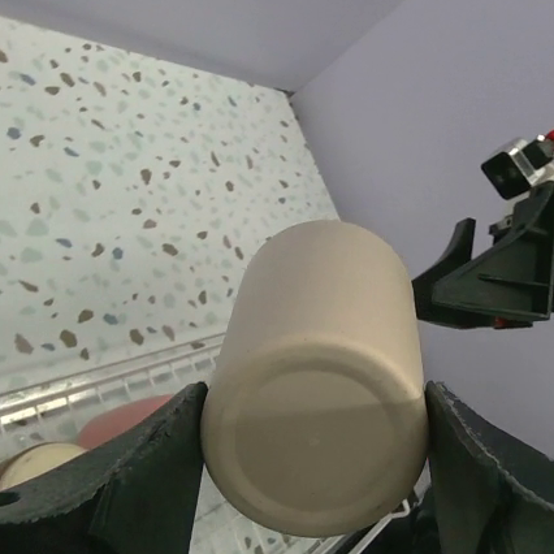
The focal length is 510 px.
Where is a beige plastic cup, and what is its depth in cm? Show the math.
Location: (316, 416)
Edge pixels: (212, 379), (422, 379)
Apparent size = 422 − 212 = 210 px
Physical size ≈ 5.6 cm
Depth = focal length × physical size / apparent size = 510 × 5.6 / 210 = 13.6 cm
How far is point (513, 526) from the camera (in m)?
0.07
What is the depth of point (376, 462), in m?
0.14
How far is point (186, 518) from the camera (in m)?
0.12
